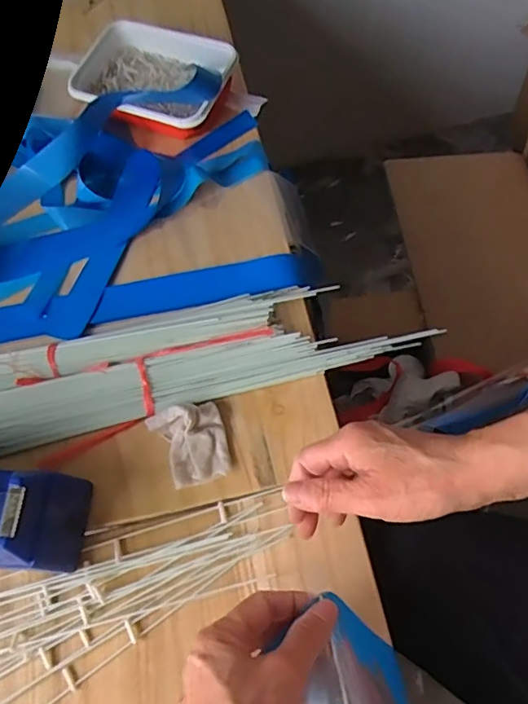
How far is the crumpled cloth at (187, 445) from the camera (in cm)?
44.7
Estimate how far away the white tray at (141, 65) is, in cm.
58.9
